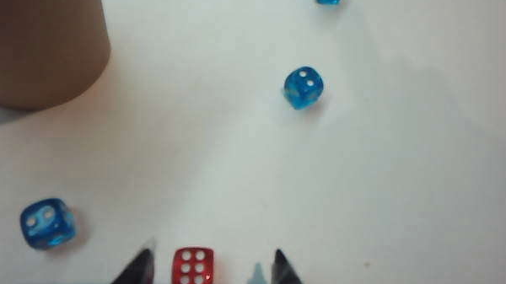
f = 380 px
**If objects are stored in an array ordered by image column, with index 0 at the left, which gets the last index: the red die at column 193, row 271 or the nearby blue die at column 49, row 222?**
the red die

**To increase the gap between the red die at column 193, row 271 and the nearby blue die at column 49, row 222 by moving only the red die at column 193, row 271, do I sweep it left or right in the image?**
right

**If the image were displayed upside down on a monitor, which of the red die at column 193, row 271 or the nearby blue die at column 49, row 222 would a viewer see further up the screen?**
the red die

